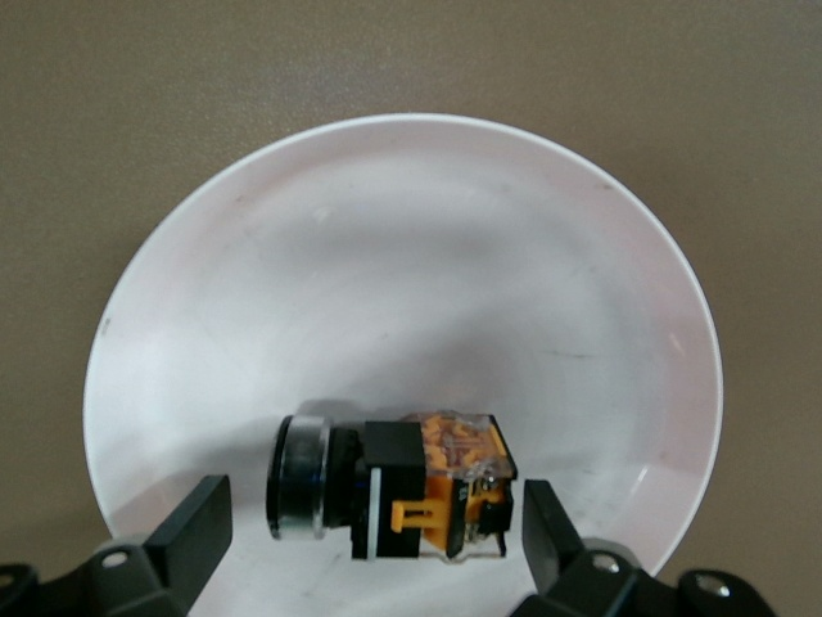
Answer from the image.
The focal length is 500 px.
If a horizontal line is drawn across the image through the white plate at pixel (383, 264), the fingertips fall below it.
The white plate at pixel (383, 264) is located 7.5 centimetres from the end effector's fingertips.
